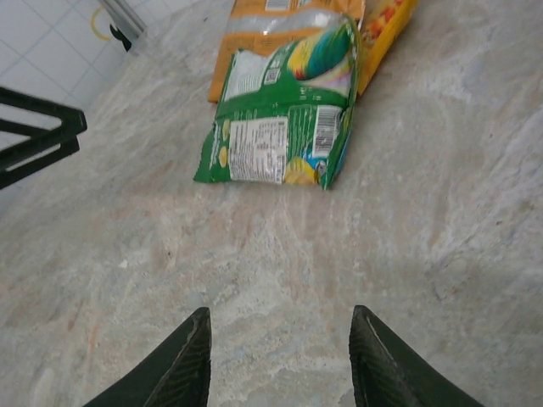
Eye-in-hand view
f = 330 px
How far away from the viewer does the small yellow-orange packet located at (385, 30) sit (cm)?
roughly 25.7 centimetres
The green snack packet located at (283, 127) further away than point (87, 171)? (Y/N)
N
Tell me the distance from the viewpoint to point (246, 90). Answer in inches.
roughly 10.6 inches
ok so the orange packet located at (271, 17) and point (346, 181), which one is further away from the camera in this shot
the orange packet located at (271, 17)
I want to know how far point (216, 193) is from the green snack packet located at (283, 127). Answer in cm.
roughly 9.4 centimetres
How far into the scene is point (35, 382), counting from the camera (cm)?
roughly 28.9 centimetres
